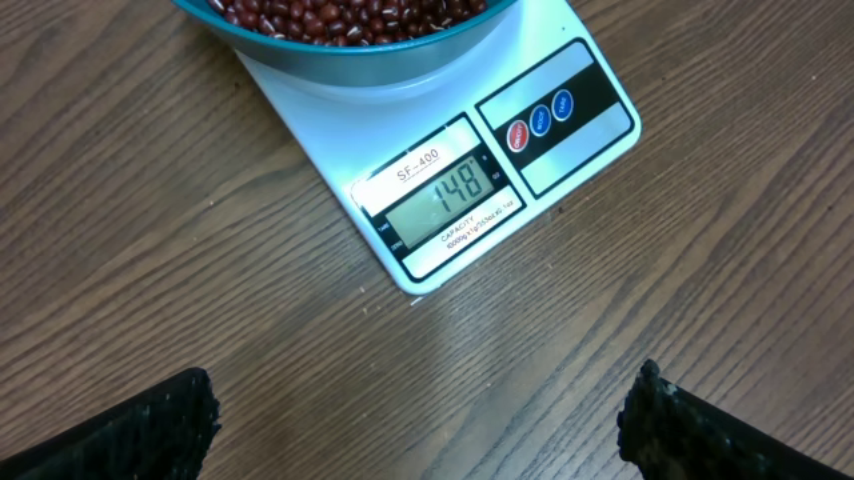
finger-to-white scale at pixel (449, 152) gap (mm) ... 138
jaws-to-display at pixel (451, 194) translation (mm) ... 12 right, 0 up, 128 forward
